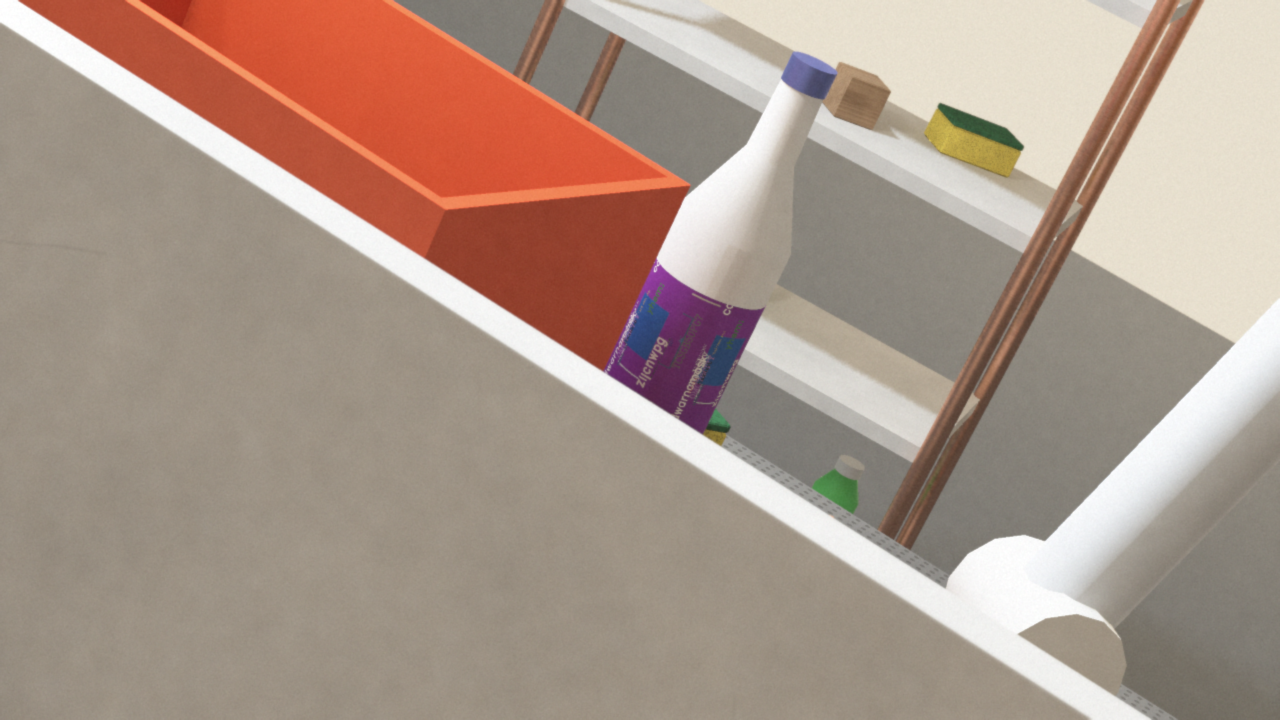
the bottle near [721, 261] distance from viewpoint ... 1.5 meters
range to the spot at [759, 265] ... 1.5 meters
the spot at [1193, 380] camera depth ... 5.1 meters
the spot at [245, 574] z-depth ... 0.7 meters
